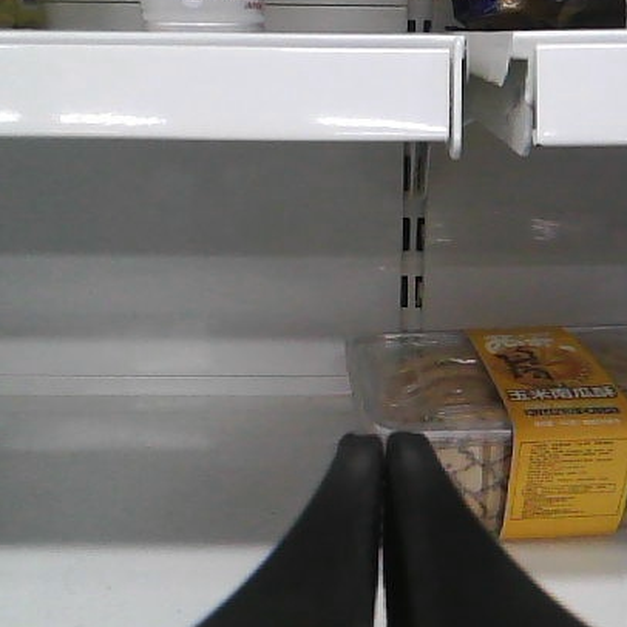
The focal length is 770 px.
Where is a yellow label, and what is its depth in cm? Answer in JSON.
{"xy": [576, 427], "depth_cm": 42.8}
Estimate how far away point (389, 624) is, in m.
0.105
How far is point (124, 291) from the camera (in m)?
0.630
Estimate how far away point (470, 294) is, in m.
0.630
